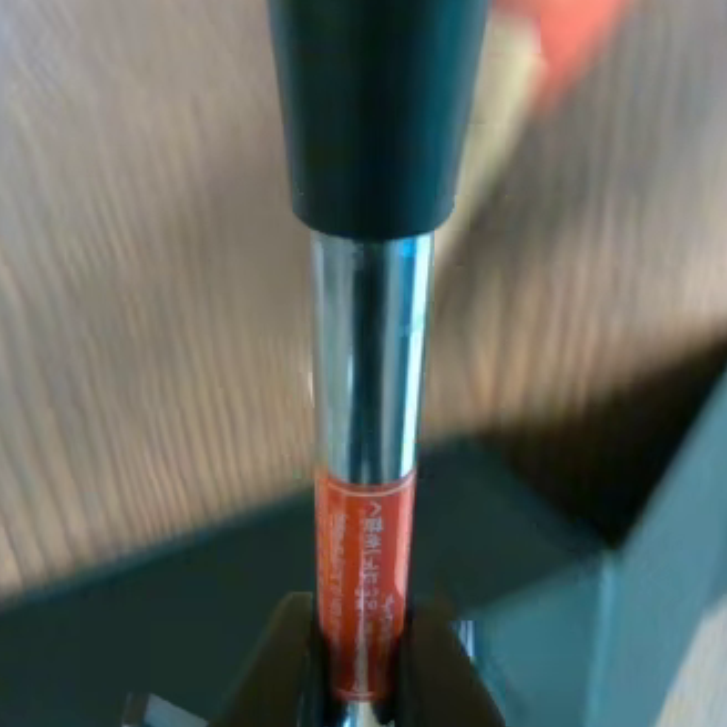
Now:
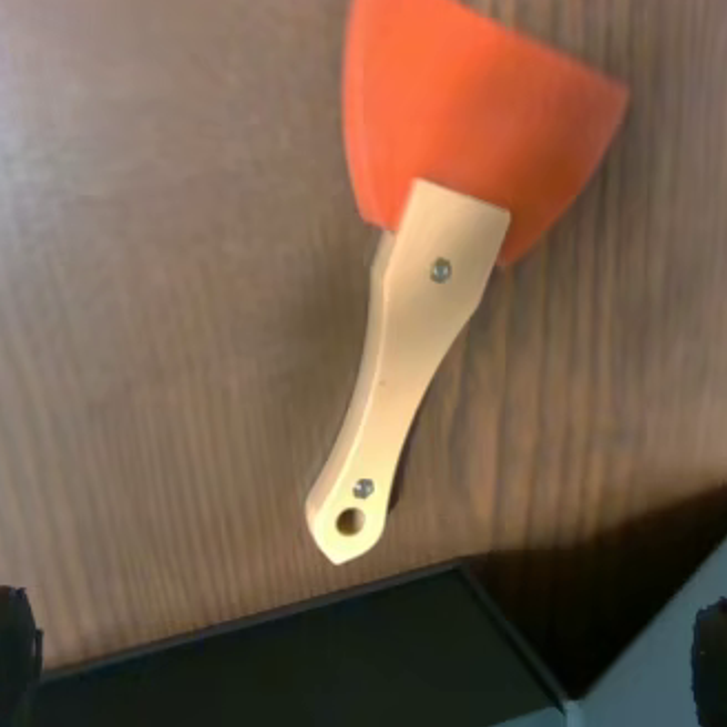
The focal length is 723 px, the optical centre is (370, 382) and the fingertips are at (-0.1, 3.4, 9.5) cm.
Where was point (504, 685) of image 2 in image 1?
[531, 549]
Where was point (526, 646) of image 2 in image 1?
[547, 514]
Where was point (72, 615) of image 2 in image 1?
[59, 519]
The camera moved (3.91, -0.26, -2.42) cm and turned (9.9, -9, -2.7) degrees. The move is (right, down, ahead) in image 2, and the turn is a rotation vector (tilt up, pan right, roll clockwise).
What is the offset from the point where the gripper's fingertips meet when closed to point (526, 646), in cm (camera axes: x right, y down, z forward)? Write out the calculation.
In image 1: (547, 514)
Lens distortion: small
Without the rotation = (547, 514) rotated by (-9.9, 9, 2.7) degrees = (676, 672)
Parallax in x = 676 - 526 = 150 px
Pixels from centre = 676 - 370 = 306 px
Depth = (focal length · move right - pixels from centre · move ahead) / parallax = (723 · 3.91 - 306 · (-2.42)) / 150 = (2826.93 - (-740.52)) / 150 = 3567.45 / 150 = 23.8 cm
Right of the camera = (x - centre x) · depth / focal length = (526 - 370) · 23.8 / 723 = 5.1 cm
Down from the camera = (y - centre y) · depth / focal length = (646 - 382) · 23.8 / 723 = 8.7 cm
From the fingertips = (right, down, depth) - fingertips = (5.1, 8.7, 23.8) - (-0.1, 3.4, 9.5) = (5.2, 5.3, 14.3) cm
If I closed now, would that point be between the fingertips? no
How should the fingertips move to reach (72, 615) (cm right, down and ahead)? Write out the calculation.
In image 1: (59, 519)
Lens distortion: small
Without the rotation = (59, 519) rotated by (-9.9, 9, 2.7) degrees = (166, 630)
Parallax in x = 166 - 72 = 94 px
Pixels from centre = 166 - 370 = -204 px
Depth = (focal length · move right - pixels from centre · move ahead) / parallax = (723 · 3.91 - (-204) · (-2.42)) / 94 = (2826.93 - 493.68) / 94 = 2333.25 / 94 = 24.8 cm
Right of the camera ≈ -10.4 cm
Down from the camera ≈ 8.1 cm
From the fingertips = (right, down, depth) - fingertips = (-10.4, 8.1, 24.8) - (-0.1, 3.4, 9.5) = (-10.3, 4.7, 15.3) cm
If I closed now, would that point be between the fingertips? no
